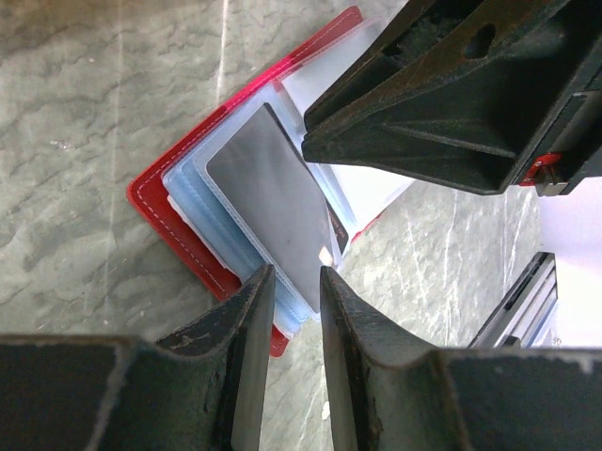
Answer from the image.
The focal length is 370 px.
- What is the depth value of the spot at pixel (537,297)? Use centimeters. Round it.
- about 49 cm
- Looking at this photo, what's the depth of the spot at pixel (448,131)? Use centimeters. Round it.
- about 13 cm
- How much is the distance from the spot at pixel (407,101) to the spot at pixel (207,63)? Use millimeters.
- about 84 mm
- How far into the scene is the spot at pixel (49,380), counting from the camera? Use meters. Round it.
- about 0.03 m
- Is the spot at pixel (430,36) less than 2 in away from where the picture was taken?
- no
